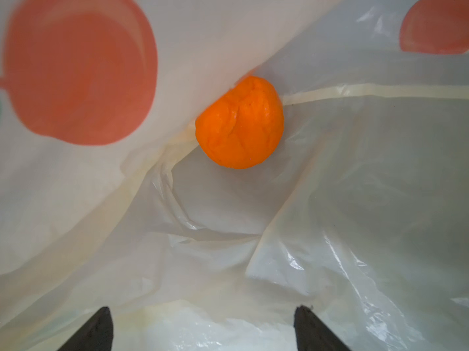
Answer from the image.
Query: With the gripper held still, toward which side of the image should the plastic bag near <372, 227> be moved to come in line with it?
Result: Left.
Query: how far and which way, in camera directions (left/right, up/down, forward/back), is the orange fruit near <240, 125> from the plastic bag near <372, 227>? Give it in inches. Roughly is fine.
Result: 4 inches left; 3 inches up; 0 inches back.
